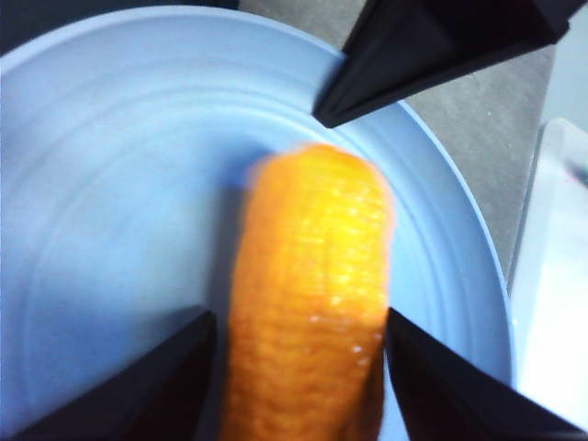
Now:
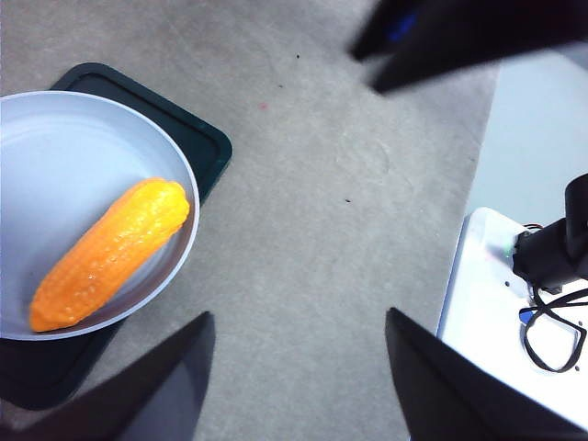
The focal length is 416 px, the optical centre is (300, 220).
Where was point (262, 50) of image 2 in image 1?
out of view
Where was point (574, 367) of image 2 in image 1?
out of view
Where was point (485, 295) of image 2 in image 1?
[566, 225]
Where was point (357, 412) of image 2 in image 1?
hidden
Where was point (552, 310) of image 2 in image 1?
out of view
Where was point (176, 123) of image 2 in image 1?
out of view
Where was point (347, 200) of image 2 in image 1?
hidden
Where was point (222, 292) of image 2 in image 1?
hidden
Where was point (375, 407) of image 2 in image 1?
hidden
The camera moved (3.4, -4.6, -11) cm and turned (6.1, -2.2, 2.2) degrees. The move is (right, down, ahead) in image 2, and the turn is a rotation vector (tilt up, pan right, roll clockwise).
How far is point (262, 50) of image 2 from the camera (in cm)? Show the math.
In image 1: out of view, so can't triangulate
Depth ~ 48.3 cm
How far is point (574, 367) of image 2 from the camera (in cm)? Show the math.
In image 1: out of view, so can't triangulate
Depth ~ 42.7 cm
